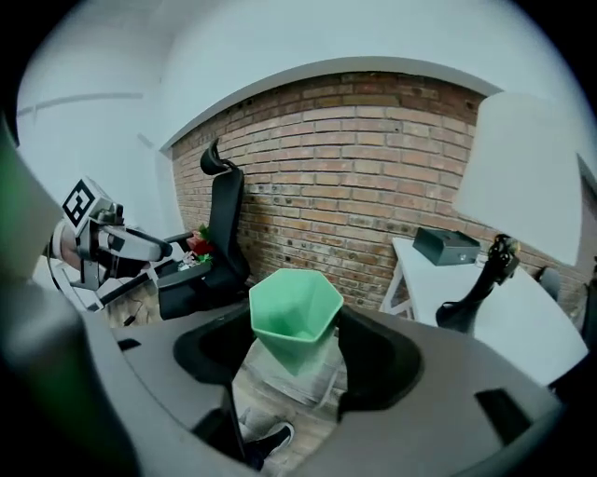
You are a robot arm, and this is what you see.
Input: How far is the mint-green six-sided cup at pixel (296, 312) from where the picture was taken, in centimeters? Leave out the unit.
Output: 11.8
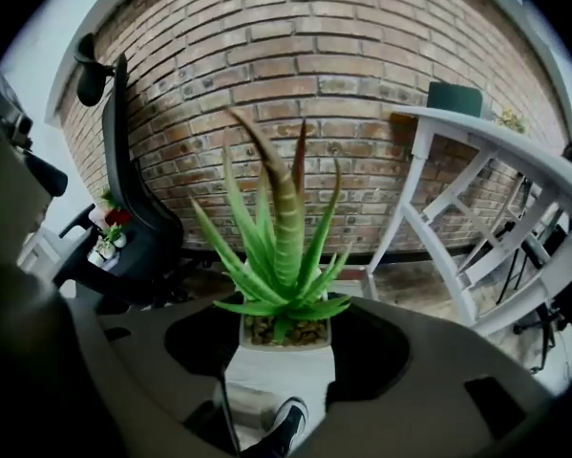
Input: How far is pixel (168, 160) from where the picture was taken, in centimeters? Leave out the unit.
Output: 45.4
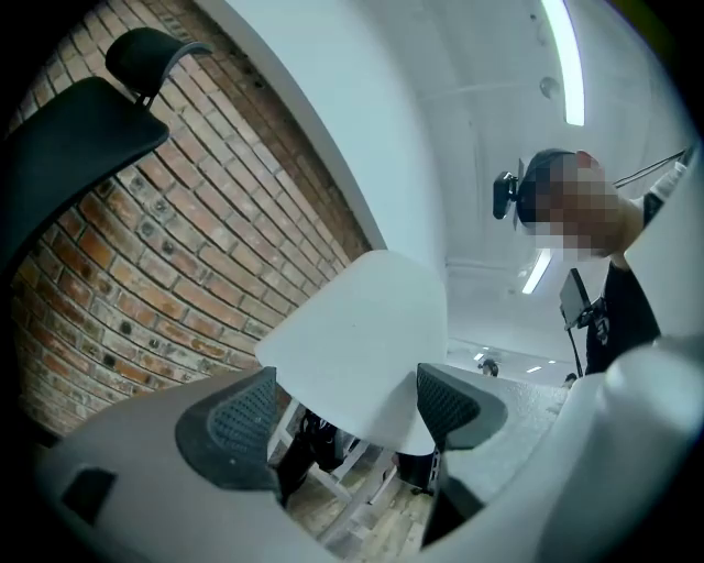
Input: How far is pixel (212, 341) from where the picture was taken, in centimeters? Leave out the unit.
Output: 40.8
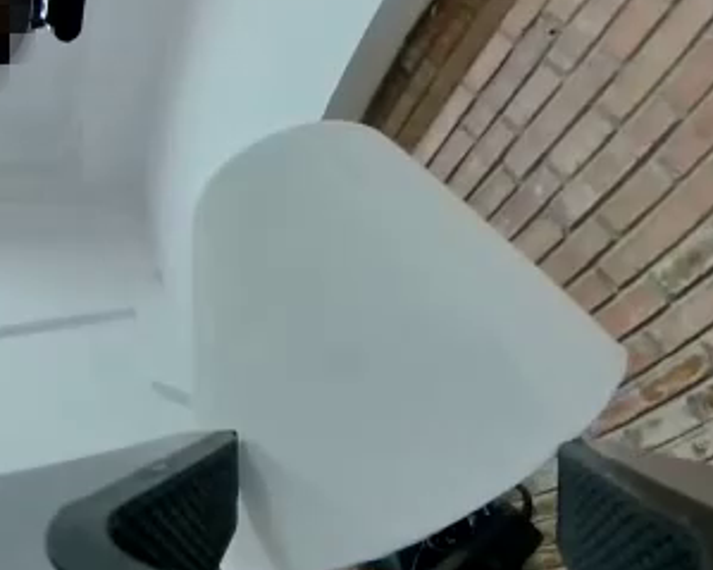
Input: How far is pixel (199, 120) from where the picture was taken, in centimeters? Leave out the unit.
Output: 131.4
